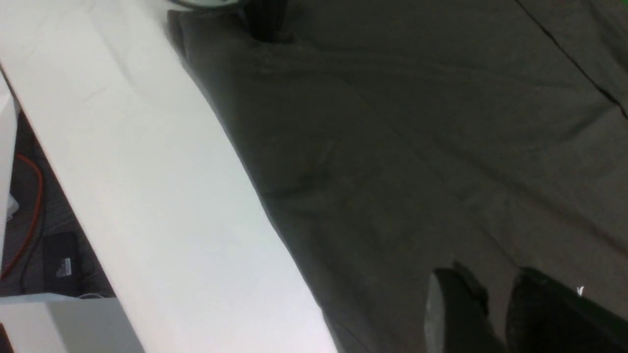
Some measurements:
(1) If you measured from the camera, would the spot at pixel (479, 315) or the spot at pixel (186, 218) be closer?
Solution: the spot at pixel (479, 315)
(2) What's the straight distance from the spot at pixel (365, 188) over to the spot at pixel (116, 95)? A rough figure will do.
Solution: 10 in
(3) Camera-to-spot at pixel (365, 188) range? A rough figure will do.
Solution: 17 in
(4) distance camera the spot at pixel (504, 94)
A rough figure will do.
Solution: 19 in
